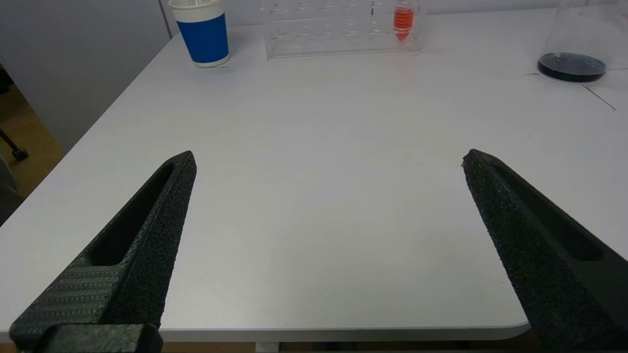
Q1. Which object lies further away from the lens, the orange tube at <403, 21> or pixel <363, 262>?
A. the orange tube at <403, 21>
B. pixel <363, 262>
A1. A

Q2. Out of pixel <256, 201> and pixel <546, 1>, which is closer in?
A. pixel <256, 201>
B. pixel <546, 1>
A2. A

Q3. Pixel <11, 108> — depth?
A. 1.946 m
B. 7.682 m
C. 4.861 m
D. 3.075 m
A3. A

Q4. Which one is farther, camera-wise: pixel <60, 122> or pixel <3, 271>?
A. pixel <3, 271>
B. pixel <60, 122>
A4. B

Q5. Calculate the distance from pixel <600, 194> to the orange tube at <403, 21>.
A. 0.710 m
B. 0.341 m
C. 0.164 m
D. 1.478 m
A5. B

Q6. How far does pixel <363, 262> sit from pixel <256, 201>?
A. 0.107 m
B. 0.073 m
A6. A

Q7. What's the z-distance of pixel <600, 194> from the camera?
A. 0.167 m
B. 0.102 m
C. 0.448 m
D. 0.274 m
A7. D

